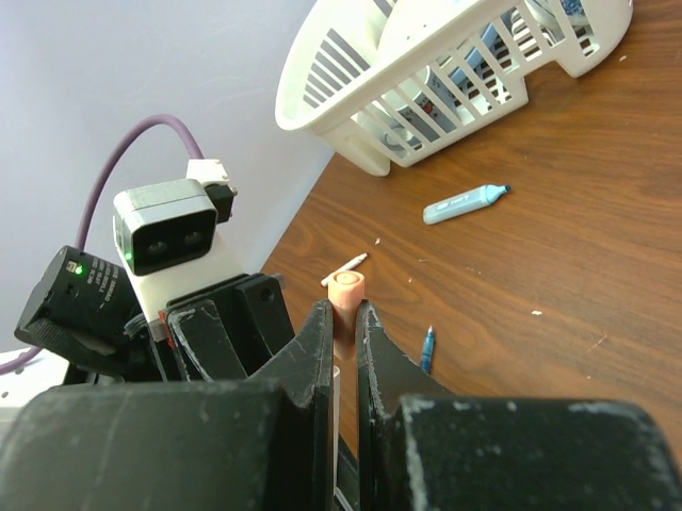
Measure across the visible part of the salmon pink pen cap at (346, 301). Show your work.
Real size ≈ 3.0 cm
Edge pixels: (346, 270), (346, 359)
Size in the image = 359 − 270 = 89 px
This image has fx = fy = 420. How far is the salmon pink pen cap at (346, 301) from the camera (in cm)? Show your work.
Distance from the camera = focal length × real size ÷ size in the image = 420 × 3.0 ÷ 89 = 14.2 cm
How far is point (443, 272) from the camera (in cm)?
45.0
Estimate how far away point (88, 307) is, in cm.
25.0
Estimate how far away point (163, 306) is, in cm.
21.7
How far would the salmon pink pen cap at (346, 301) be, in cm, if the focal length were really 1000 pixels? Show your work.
Distance from the camera = focal length × real size ÷ size in the image = 1000 × 3.0 ÷ 89 = 33.7 cm
